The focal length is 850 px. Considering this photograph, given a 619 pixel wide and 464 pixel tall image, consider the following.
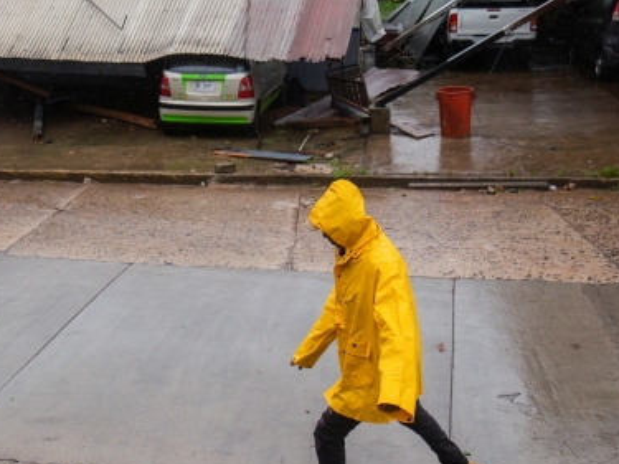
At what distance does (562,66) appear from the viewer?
1853 centimetres

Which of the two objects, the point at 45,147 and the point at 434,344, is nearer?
the point at 434,344

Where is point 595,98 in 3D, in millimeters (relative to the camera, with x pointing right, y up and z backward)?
(4974, 2337, -14886)

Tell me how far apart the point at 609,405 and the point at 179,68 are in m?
8.87

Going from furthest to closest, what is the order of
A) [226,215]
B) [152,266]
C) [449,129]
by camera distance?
[449,129] > [226,215] > [152,266]

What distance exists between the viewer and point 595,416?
5.08 m

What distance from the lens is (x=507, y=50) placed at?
1932 centimetres

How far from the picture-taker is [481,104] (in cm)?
1466

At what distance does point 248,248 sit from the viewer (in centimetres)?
822

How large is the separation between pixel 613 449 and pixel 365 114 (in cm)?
836

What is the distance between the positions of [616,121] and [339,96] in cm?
425

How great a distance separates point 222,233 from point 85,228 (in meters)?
1.51

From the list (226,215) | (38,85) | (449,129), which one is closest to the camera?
(226,215)

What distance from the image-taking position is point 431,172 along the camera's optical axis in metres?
10.6

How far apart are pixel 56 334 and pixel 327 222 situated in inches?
132

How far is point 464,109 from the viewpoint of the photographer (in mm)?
12045

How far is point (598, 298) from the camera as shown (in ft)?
22.2

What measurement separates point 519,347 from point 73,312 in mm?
3393

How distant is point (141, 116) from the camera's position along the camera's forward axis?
14265mm

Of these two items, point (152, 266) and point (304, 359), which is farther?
point (152, 266)

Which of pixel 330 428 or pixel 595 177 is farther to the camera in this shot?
pixel 595 177

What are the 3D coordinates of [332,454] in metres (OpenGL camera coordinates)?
(0.10, -1.02, -3.94)

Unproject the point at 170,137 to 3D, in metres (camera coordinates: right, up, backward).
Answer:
(-2.17, 1.47, -13.10)
